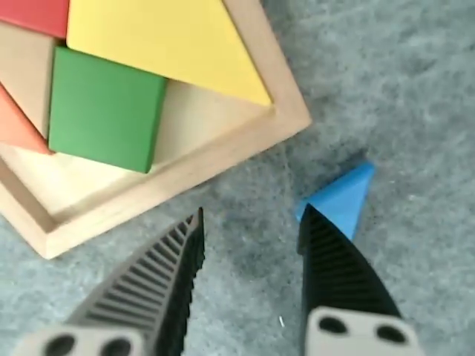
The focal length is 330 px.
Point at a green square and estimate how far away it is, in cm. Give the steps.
Position in the image: (106, 103)
Opposite edges: (51, 97), (158, 123)
Span in the image = √((158 − 51)² + (123 − 97)²) = 110 px
Real span ≈ 3.7 cm
Distance from the camera = focal length × real span ÷ span in the image = 330 × 3.7 ÷ 110 = 11.1 cm
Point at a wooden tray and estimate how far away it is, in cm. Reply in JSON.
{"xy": [61, 199], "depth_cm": 14.0}
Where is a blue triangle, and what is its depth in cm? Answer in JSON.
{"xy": [340, 200], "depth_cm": 13.1}
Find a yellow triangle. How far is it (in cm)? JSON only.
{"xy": [185, 41], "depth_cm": 10.9}
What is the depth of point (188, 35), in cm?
10.8
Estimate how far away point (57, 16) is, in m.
0.11
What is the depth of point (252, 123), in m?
0.12
